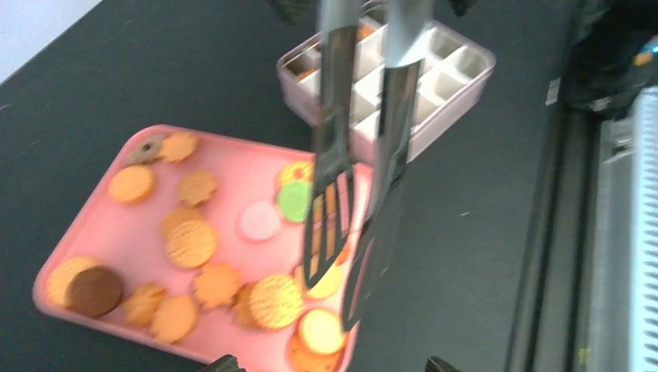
Along the camera's viewing axis, the dark brown cookie at 95,292 is 29.9 cm out.
Looking through the camera, the pink tray is about 34.8 cm away.
The orange cookie at 133,181 measures 5.0 cm across.
Seen from the camera, the white compartment box lies at a depth of 39.5 cm.
